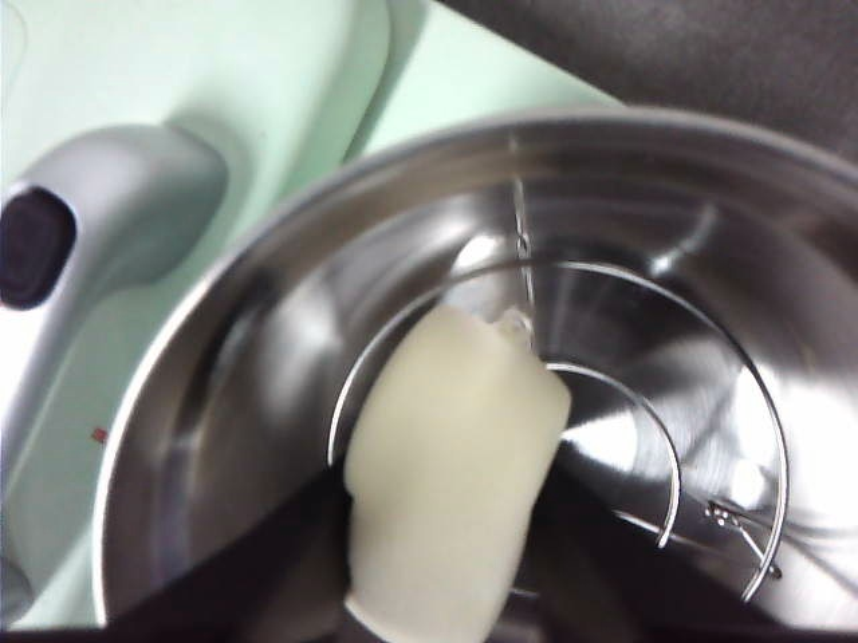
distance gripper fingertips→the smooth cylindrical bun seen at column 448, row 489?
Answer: 3.1 centimetres
